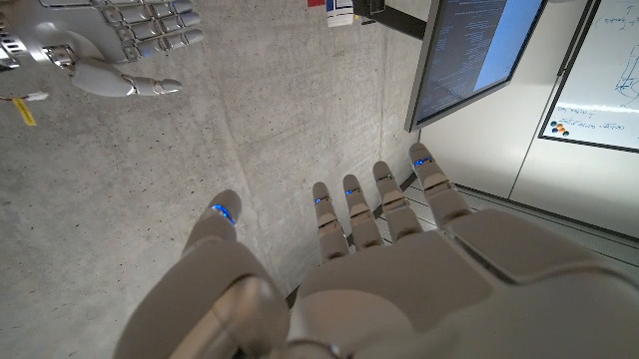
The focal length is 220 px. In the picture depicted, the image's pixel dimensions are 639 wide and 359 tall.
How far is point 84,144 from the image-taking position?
0.652m

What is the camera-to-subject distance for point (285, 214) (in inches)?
52.44

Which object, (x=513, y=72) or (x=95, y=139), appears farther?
(x=513, y=72)

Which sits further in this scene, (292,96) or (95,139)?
(292,96)

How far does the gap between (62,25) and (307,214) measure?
1278 millimetres

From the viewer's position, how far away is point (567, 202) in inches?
68.03

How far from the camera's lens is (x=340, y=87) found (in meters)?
1.340

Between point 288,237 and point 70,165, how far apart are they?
99.1 centimetres

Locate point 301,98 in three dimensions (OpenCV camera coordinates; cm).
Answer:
(-10.2, -44.3, 115.6)

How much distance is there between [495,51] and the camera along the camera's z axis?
2.218 feet

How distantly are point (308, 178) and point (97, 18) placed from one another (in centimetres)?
112.9

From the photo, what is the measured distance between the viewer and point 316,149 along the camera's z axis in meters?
1.352

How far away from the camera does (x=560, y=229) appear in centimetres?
168.9

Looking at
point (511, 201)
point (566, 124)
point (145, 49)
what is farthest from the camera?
point (511, 201)

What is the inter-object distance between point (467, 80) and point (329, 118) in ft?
2.651

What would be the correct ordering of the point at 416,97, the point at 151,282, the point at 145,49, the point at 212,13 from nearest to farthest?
1. the point at 145,49
2. the point at 416,97
3. the point at 212,13
4. the point at 151,282

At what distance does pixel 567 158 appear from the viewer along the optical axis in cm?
163.5

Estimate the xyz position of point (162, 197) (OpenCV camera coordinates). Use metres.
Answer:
(-0.600, 0.026, 0.839)

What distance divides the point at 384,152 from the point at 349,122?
2.018 feet

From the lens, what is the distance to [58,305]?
28.27 inches

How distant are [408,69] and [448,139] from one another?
78.6cm

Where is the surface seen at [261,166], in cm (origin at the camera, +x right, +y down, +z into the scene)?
(-29.8, -11.3, 110.9)
